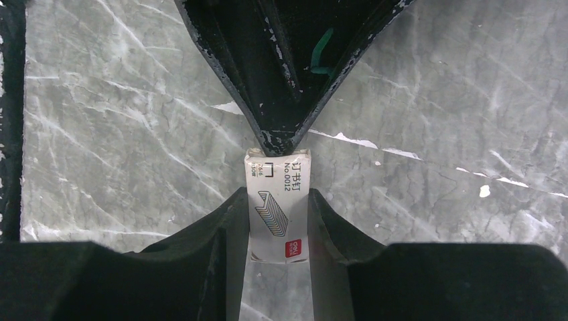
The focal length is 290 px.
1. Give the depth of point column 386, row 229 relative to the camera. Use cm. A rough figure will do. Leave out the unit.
16
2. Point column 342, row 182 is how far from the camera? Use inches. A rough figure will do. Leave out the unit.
6
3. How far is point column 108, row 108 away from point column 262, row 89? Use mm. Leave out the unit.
96
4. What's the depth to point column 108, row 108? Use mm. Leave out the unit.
155
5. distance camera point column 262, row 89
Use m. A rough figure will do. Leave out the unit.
0.11
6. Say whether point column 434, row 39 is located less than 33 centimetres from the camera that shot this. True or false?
true
